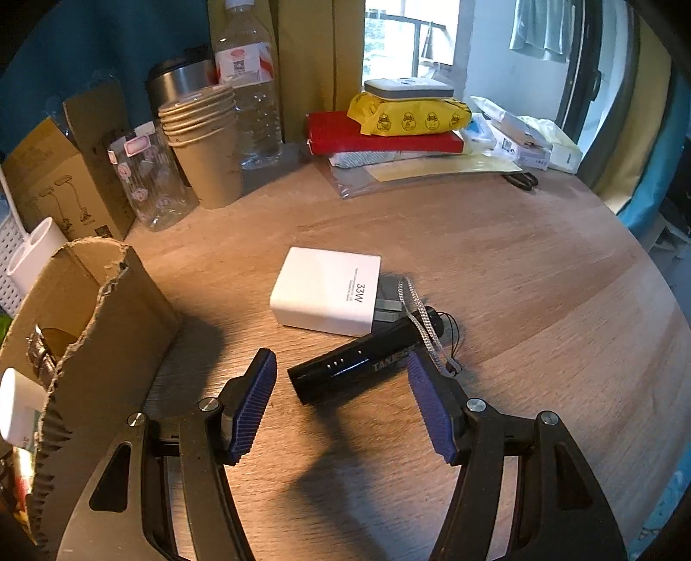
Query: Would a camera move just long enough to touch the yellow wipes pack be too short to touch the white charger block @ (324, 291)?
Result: no
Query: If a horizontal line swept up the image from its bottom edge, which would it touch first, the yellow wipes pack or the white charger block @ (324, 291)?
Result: the white charger block
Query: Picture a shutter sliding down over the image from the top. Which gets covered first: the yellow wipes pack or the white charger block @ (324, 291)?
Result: the yellow wipes pack
